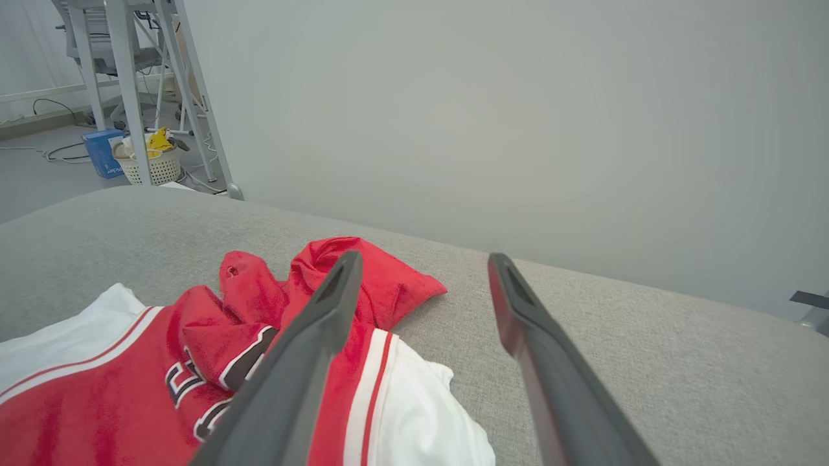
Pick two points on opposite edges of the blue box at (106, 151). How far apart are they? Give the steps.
True span ≈ 21.5 cm
Edges: (102, 131), (112, 177)
Span in the image = √((112 - 102)² + (177 - 131)²) = 47 px
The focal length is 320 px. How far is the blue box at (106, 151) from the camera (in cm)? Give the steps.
Distance from the camera = focal length · true span / span in the image = 320 · 21.5 / 47 = 146.4 cm
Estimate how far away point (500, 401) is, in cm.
21.8
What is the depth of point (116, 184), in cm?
140.6
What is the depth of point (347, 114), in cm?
59.0
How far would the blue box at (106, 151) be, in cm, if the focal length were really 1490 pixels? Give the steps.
Distance from the camera = focal length · true span / span in the image = 1490 · 21.5 / 47 = 681.6 cm
